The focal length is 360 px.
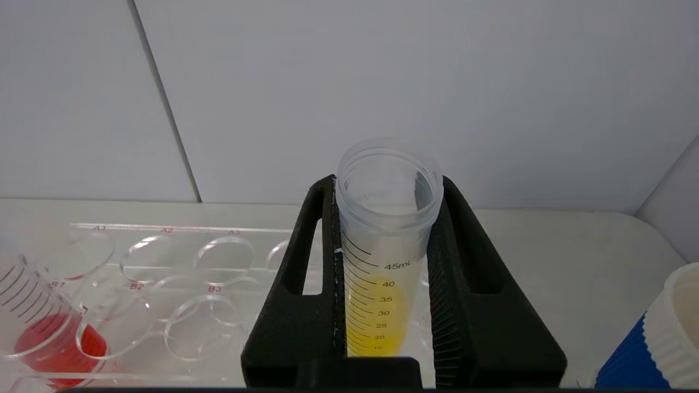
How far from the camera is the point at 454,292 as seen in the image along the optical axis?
0.276ft

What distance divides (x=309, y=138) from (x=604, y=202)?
0.269 m

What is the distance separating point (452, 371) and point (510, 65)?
222 mm

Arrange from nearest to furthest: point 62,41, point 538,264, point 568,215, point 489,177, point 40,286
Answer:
point 40,286, point 62,41, point 538,264, point 489,177, point 568,215

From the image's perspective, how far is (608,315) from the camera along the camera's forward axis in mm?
246

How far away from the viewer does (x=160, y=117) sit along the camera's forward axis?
0.260m

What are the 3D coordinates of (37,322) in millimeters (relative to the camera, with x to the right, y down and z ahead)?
(-128, 49, 144)

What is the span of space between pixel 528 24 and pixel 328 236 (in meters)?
0.205

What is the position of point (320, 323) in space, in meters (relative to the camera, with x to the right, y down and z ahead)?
(-0.007, 0.026, 0.076)

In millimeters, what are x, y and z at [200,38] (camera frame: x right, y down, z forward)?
(-96, -103, 223)

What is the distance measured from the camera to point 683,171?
284mm

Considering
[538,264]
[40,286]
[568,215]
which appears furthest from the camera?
[568,215]

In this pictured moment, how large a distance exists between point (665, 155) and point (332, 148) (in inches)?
10.65

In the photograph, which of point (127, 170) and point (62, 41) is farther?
point (127, 170)

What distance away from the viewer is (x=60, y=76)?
240mm

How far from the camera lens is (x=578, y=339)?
0.760ft

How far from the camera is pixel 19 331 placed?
0.139 metres

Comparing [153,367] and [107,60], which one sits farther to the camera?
[107,60]

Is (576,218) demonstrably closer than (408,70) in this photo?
No

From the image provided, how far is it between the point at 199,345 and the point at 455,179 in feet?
0.743

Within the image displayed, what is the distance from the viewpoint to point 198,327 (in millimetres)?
218

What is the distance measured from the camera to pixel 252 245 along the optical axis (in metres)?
0.276

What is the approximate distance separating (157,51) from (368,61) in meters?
0.138
